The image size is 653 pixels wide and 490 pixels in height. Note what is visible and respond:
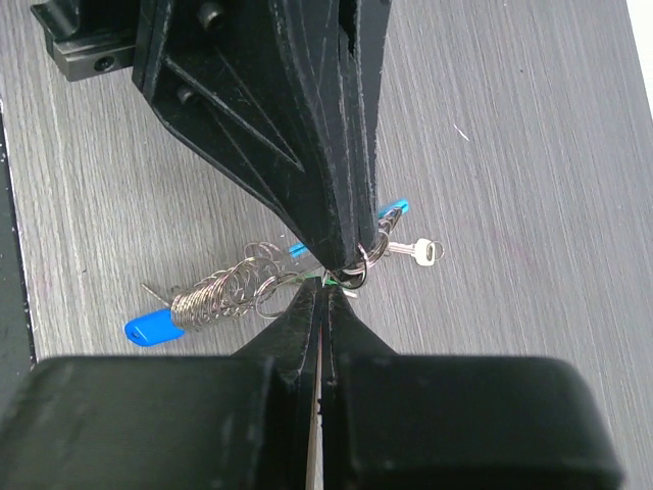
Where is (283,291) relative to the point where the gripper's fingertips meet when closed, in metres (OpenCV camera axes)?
(-0.032, 0.018, 0.161)

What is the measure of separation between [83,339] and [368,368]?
0.925ft

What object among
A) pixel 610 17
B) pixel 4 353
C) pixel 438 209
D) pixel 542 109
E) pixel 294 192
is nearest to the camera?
pixel 294 192

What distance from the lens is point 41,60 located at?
26.7 centimetres

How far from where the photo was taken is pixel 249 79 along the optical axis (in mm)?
108

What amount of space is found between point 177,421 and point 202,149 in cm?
10.9

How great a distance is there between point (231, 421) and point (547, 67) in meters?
0.54

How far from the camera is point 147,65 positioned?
0.362 ft

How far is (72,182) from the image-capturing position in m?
0.27

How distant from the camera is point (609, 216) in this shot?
461 millimetres

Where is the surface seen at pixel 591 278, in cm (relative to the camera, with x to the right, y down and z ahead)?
(29.2, 3.7, 43.9)

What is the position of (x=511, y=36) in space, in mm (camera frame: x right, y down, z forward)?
(202, -230, 436)

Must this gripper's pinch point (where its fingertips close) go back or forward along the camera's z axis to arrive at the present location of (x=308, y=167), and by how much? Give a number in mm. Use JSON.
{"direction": "back", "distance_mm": 36}

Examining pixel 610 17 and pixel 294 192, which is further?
pixel 610 17

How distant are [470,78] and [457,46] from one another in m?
0.04

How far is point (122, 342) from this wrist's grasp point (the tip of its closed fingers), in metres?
0.18

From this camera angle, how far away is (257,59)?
0.10m

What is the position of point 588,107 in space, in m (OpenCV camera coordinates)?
(0.309, -0.163, 0.470)

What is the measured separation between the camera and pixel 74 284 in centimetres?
26.0

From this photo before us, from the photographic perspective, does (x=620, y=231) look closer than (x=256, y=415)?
No

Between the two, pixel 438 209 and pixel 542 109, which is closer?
pixel 438 209

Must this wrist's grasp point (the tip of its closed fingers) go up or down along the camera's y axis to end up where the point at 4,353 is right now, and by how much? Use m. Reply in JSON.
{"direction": "down", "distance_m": 0.049}

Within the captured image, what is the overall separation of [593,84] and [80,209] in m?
0.56

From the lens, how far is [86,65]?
0.350 feet

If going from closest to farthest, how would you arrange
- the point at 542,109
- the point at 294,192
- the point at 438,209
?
the point at 294,192
the point at 438,209
the point at 542,109

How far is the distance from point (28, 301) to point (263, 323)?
15.2 cm

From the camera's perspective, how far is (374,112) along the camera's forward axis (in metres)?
0.11
